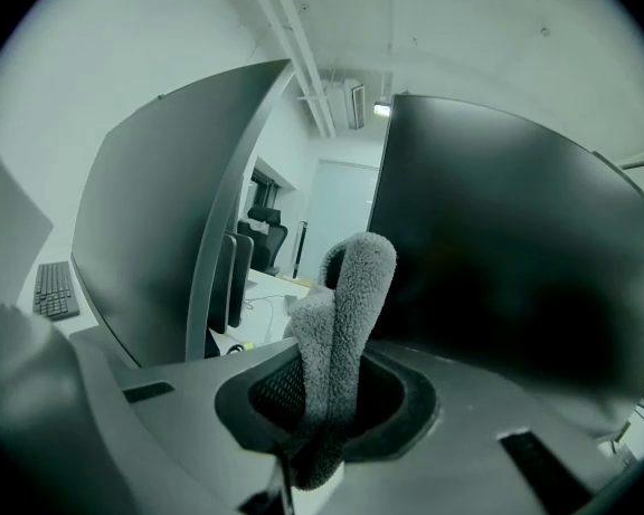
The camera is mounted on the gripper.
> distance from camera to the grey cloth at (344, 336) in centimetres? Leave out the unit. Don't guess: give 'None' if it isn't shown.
8
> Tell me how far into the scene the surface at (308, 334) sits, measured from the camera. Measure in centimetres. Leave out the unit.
8
